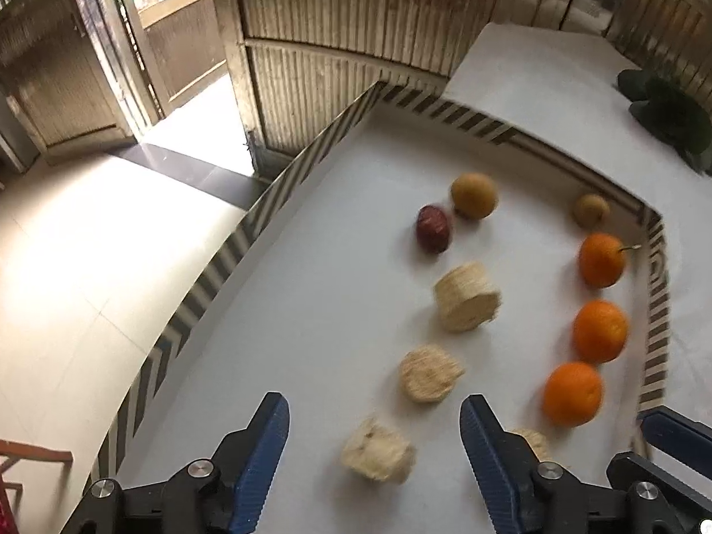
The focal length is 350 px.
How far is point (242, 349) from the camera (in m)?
0.165
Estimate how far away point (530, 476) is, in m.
0.074
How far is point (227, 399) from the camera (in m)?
0.156
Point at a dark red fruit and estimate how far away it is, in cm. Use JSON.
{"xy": [433, 226], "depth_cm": 17.9}
